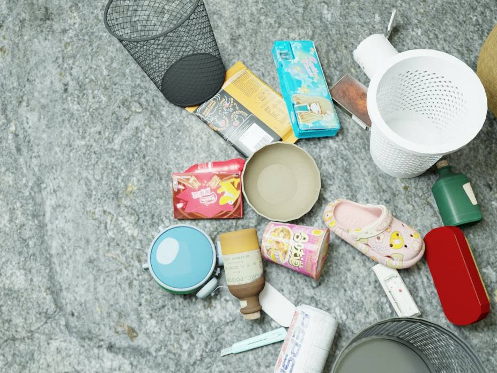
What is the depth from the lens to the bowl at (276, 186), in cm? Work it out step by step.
Opposite edges: (281, 142), (281, 222)
Actual size across the line of sight ≈ 15.4 cm
Apparent size = 222 − 142 = 80 px
Focal length ≈ 490 px
Distance = focal length × actual size ÷ apparent size = 490 × 15.4 ÷ 80 = 94.3 cm
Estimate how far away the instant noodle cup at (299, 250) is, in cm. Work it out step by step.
Opposite edges: (261, 241), (326, 255)
Actual size across the line of sight ≈ 12.1 cm
Apparent size = √((326 − 261)² + (255 − 241)²) = 66 px
Distance = focal length × actual size ÷ apparent size = 490 × 12.1 ÷ 66 = 89.8 cm
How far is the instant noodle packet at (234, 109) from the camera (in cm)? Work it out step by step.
Opposite edges: (225, 79), (297, 139)
Actual size across the line of sight ≈ 19.6 cm
Apparent size = √((297 − 225)² + (139 − 79)²) = 94 px
Distance = focal length × actual size ÷ apparent size = 490 × 19.6 ÷ 94 = 102.2 cm
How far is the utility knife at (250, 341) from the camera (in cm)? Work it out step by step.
Opposite edges: (220, 354), (286, 332)
Actual size across the line of sight ≈ 12.5 cm
Apparent size = √((286 − 220)² + (354 − 332)²) = 70 px
Distance = focal length × actual size ÷ apparent size = 490 × 12.5 ÷ 70 = 87.5 cm
